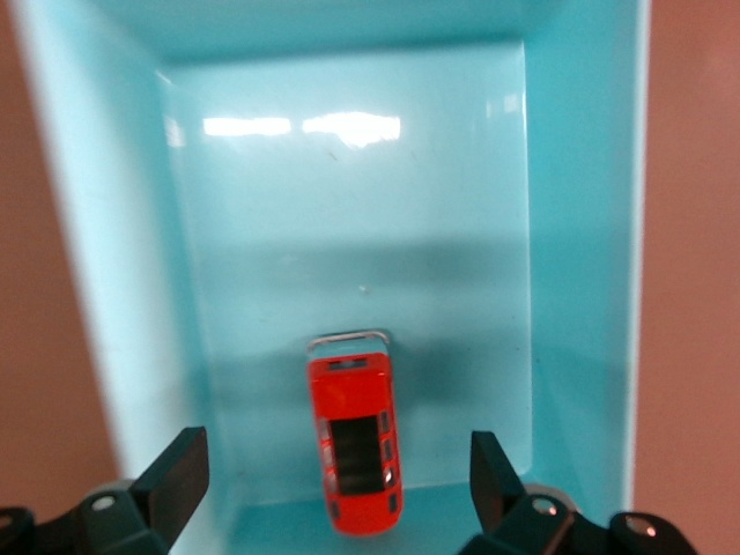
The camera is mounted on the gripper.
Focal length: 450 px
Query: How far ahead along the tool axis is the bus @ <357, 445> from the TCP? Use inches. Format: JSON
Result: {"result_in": 3.3}
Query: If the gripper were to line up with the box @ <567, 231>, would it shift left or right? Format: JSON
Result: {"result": "right"}
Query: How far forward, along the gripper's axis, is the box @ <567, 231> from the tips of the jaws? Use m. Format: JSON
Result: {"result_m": 0.090}
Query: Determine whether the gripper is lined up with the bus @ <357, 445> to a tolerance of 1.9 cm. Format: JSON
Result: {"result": false}
